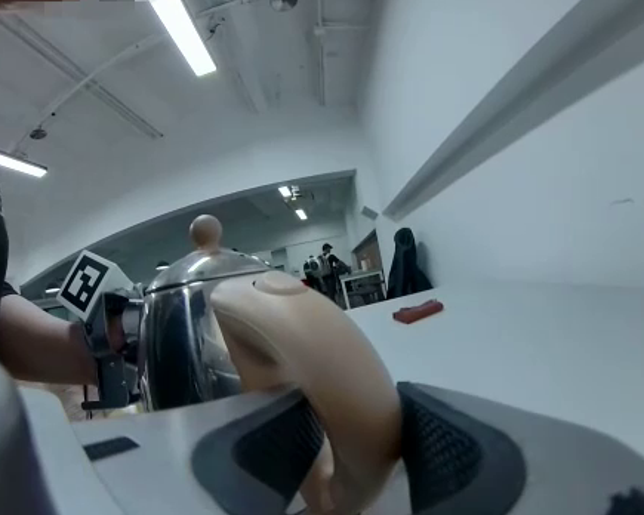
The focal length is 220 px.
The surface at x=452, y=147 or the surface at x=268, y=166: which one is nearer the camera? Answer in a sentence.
When the surface at x=452, y=147 and the surface at x=268, y=166 are compared by distance to the camera, the closer is the surface at x=452, y=147.
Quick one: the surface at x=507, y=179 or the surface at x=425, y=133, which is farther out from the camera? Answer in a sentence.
From the camera's viewpoint, the farther of the surface at x=425, y=133 and the surface at x=507, y=179 is the surface at x=425, y=133.
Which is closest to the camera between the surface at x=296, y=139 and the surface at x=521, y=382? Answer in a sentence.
Comparing the surface at x=296, y=139 with the surface at x=521, y=382, the nearer to the camera is the surface at x=521, y=382.
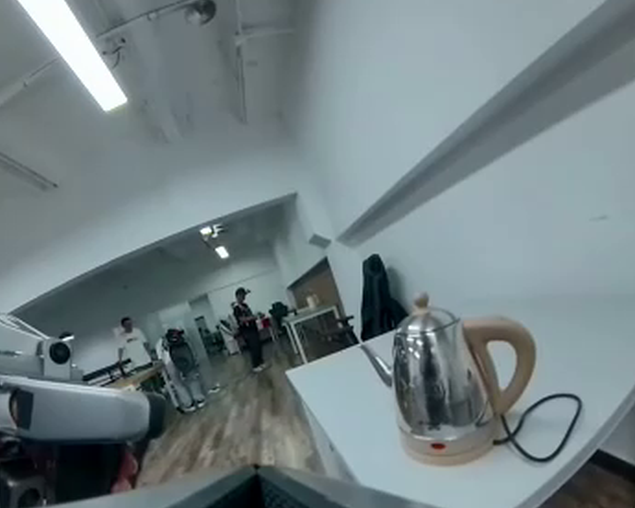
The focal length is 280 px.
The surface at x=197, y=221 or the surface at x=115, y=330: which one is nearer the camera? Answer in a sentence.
When the surface at x=197, y=221 and the surface at x=115, y=330 are compared by distance to the camera, the closer is the surface at x=197, y=221.
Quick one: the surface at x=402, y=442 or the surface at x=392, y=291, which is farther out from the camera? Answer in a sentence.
From the camera's viewpoint, the farther of the surface at x=392, y=291 and the surface at x=402, y=442 is the surface at x=392, y=291.
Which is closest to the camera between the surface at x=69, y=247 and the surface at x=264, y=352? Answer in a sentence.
Comparing the surface at x=69, y=247 with the surface at x=264, y=352, the nearer to the camera is the surface at x=69, y=247.
